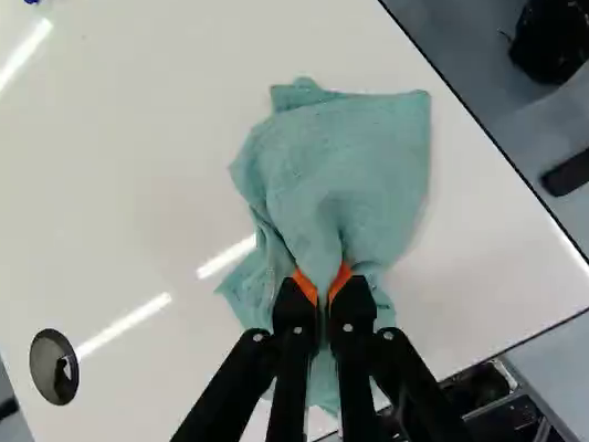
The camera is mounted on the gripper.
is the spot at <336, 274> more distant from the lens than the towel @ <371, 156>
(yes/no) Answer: No
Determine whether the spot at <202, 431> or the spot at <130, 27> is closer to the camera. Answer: The spot at <202, 431>
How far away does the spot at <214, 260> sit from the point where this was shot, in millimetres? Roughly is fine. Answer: 256 mm
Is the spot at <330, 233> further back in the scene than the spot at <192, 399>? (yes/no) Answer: No
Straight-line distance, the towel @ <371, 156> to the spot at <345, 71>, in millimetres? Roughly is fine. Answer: 88 mm
